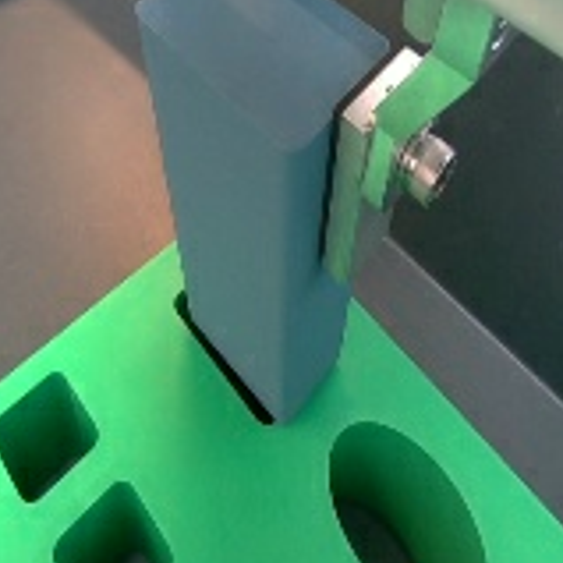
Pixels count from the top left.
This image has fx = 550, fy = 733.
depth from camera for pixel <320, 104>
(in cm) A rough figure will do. The camera sees pixel <320, 104> at a depth of 11 centimeters.
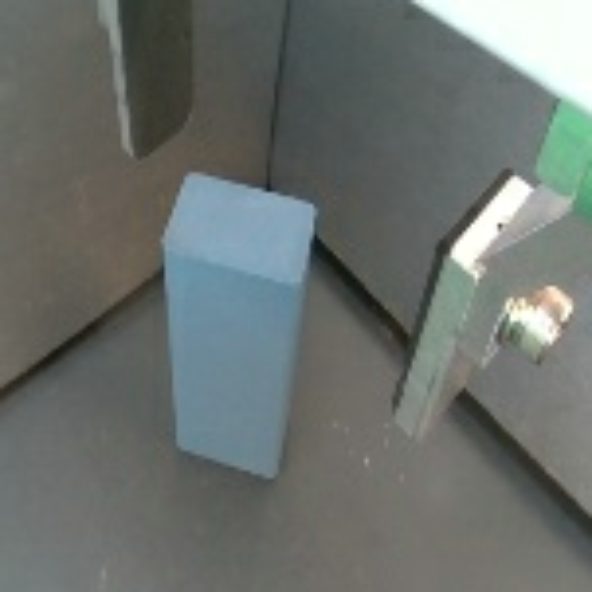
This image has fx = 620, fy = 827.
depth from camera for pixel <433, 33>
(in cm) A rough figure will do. The camera sees pixel <433, 33> at a depth of 34 centimeters.
